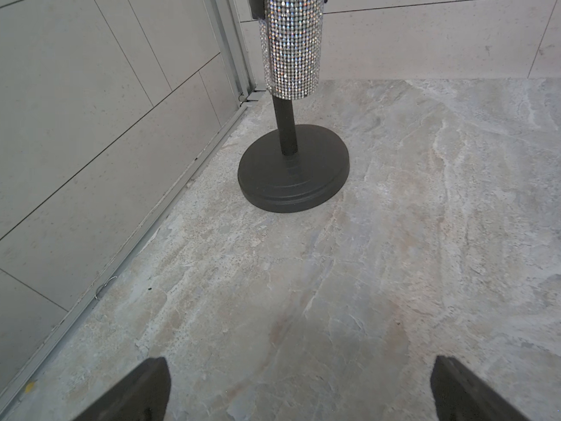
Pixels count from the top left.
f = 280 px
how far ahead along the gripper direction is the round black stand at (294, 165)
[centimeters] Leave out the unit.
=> 19.0
